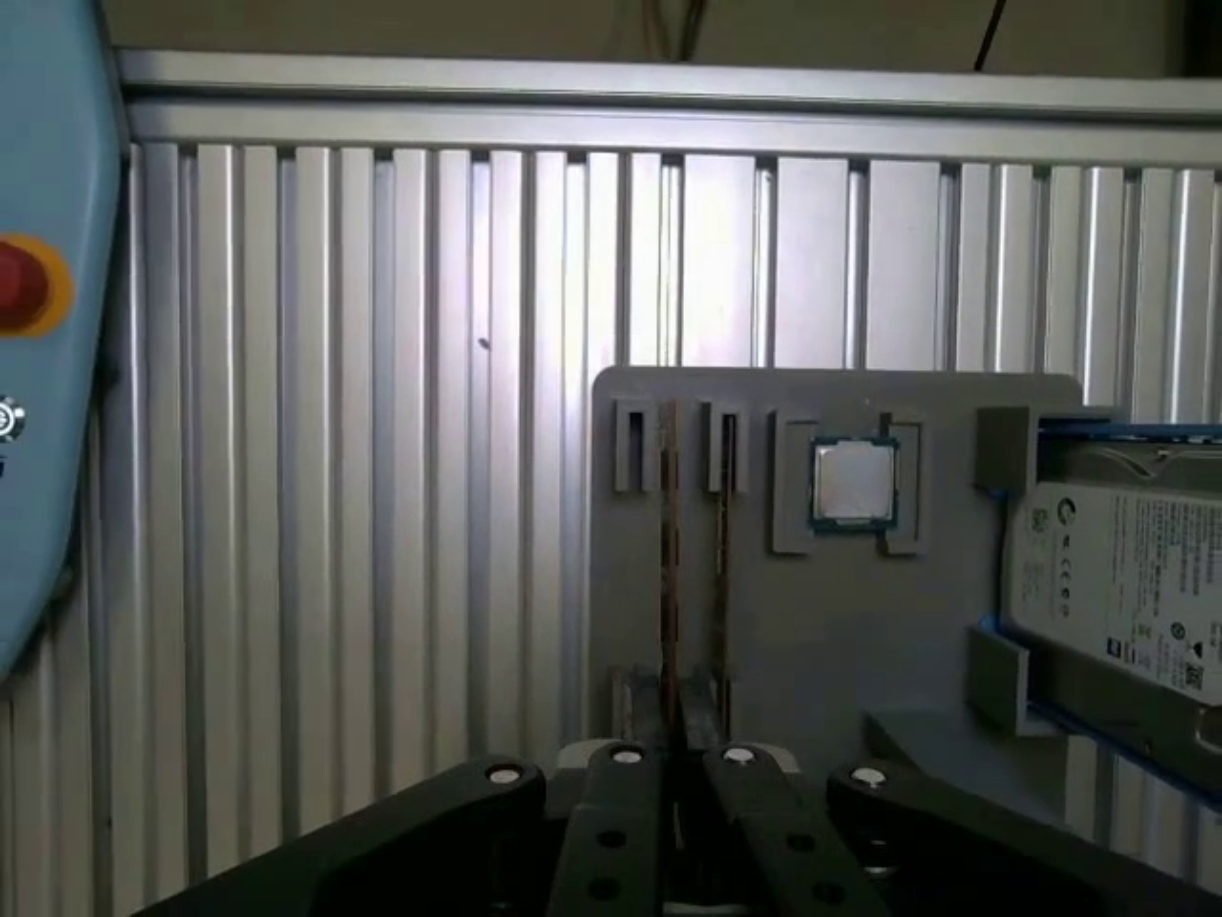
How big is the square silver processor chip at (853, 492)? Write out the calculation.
Physical size ≈ 3.5 cm
Endpoints: (853, 440), (853, 526)
Size in the image = 526 - 440 = 86 px
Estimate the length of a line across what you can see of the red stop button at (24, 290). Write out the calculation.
Physical size ≈ 2.8 cm
Endpoints: (24, 251), (24, 327)
Size in the image = 327 - 251 = 76 px
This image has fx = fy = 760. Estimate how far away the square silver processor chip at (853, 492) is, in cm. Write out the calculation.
Depth = focal length * physical size / size in the image = 760 * 3.5 / 86 = 30.9 cm
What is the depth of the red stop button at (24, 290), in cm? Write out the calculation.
Depth = focal length * physical size / size in the image = 760 * 2.8 / 76 = 28.0 cm
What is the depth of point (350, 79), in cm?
30.0
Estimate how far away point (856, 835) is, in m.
0.105
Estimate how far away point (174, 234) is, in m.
0.305
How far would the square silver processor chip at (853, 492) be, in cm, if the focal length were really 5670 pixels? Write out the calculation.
Depth = focal length * physical size / size in the image = 5670 * 3.5 / 86 = 230.8 cm
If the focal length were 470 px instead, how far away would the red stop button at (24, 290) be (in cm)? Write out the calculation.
Depth = focal length * physical size / size in the image = 470 * 2.8 / 76 = 17.3 cm
